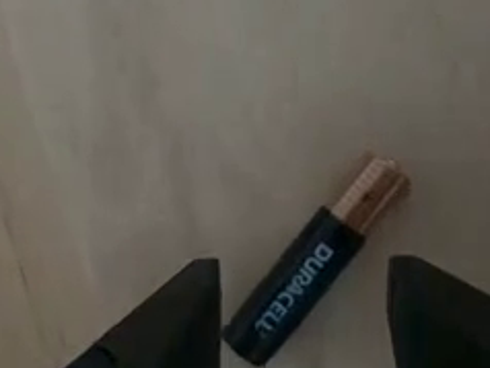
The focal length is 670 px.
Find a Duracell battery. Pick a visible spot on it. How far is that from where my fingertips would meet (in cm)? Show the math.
Where the fingertips would meet: at (296, 291), depth ~ 11.0 cm
Duracell battery: at (324, 247), depth ~ 12.0 cm
Ahead = object depth - fingertip depth = 12.0 - 11.0 = 1.0 cm
Right of the fingertips ~ 0.6 cm
Down from the fingertips ~ -0.6 cm
Straight-line distance = sqrt(ahead**2 + right**2 + down**2) = sqrt(1.0**2 + 0.6**2 + (-0.6)**2) = 1.3 cm
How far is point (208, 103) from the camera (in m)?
0.130
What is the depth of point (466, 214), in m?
0.123
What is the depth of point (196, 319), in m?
0.081
